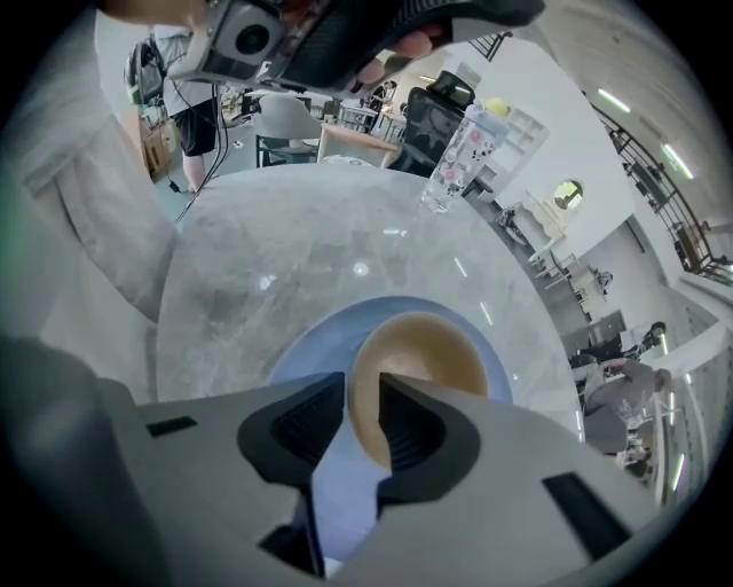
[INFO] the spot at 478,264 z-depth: 11.4 inches.
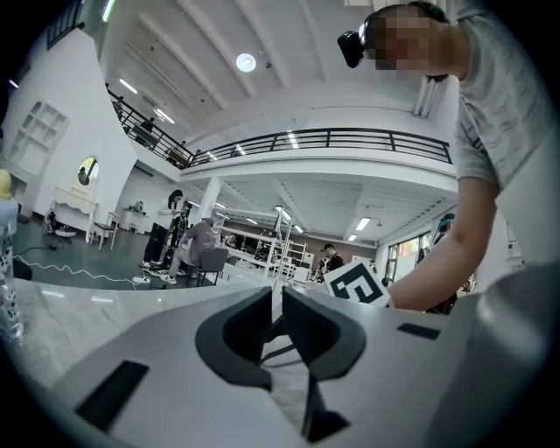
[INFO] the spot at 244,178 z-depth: 112.4 inches.
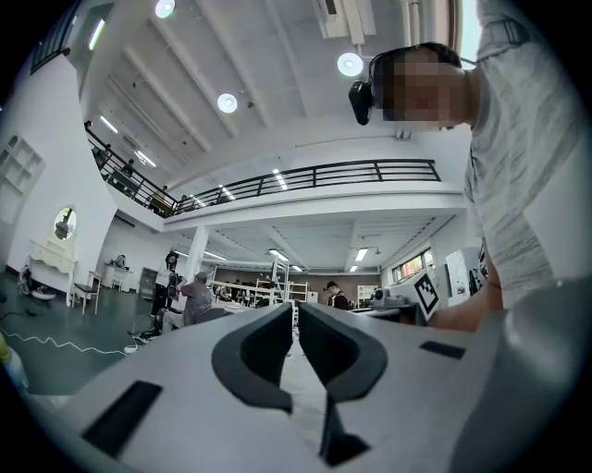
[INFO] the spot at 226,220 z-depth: 108.3 inches.
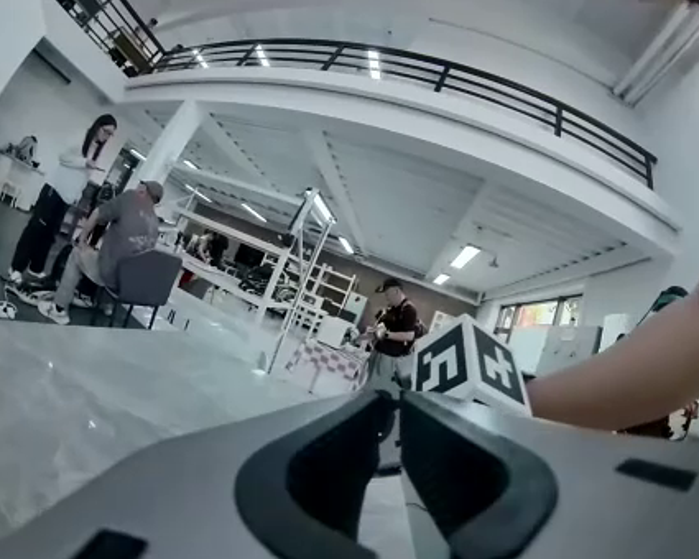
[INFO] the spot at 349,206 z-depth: 168.7 inches.
